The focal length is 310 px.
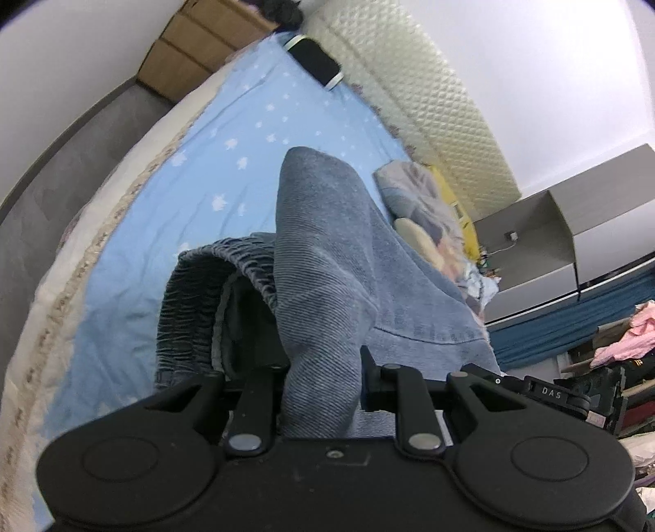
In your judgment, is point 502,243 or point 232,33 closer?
point 232,33

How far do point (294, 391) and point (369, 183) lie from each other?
3.464 ft

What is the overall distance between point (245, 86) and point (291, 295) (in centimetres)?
84.4

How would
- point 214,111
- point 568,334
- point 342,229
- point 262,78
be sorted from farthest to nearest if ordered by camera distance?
point 568,334 → point 262,78 → point 214,111 → point 342,229

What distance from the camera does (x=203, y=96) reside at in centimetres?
58.8

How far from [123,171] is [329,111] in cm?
86.9

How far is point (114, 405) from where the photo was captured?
0.868ft

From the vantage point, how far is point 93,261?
0.317m

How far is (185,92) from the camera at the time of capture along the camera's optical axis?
1.060 metres

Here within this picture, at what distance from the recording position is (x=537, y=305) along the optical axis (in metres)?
2.139

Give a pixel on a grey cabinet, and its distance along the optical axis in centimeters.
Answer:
(544, 228), 198.4 centimeters

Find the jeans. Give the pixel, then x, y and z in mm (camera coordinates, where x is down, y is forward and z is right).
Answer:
(327, 262), at (-7, 110, -3)

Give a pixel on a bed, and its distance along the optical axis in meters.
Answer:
(213, 172), 0.533 meters

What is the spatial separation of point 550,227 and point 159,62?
270.8 centimetres

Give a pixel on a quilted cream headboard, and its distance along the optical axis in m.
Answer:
[430, 94], 1.353 m

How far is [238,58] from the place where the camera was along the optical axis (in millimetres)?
771

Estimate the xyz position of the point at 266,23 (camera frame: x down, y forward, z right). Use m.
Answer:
(-1.034, 0.879, -0.279)

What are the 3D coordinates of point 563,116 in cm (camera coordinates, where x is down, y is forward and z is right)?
(-104.3, 132.6, 144.1)

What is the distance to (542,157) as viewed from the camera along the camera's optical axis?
5.295 ft

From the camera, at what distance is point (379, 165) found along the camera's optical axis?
1.212m

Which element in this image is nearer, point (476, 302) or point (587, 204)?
point (476, 302)
